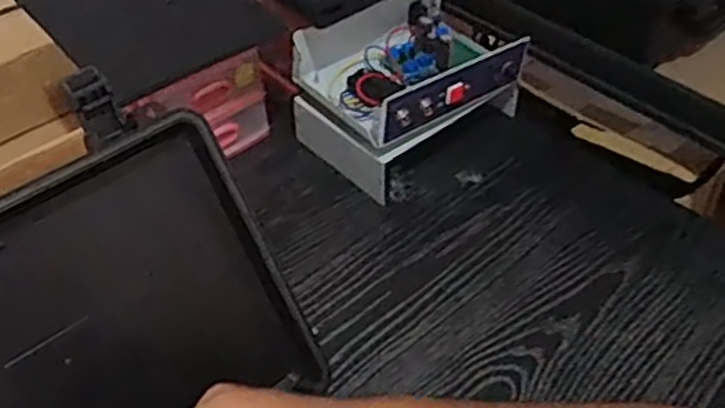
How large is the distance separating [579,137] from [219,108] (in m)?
0.40

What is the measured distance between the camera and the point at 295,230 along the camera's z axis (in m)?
0.76

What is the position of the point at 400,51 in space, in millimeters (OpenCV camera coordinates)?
(41, -163, 825)

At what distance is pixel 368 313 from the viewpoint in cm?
70.6

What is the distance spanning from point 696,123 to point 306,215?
1.297 ft

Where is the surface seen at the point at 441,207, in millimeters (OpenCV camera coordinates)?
(78, 3, 780)

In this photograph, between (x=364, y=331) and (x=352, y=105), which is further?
(x=352, y=105)

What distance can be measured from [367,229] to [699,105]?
1.126 ft

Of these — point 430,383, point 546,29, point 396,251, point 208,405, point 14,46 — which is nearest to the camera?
point 208,405

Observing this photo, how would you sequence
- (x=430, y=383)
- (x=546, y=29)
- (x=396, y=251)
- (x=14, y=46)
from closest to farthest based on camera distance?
(x=430, y=383), (x=396, y=251), (x=546, y=29), (x=14, y=46)

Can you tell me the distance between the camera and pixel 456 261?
0.74m

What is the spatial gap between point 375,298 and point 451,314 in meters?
0.07

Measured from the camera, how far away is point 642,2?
758 millimetres

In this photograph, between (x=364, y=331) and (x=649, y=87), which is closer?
(x=364, y=331)

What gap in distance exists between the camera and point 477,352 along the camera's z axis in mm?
690

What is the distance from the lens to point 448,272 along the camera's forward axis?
2.429 ft

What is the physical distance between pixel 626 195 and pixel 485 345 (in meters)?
0.27

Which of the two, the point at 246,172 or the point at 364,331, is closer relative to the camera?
the point at 364,331

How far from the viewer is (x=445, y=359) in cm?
68.6

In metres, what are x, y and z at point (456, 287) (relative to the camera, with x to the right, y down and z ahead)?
(0.086, 0.076, 0.729)

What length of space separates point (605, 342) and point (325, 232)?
0.27m

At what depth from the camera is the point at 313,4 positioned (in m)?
0.73

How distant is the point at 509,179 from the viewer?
0.80m
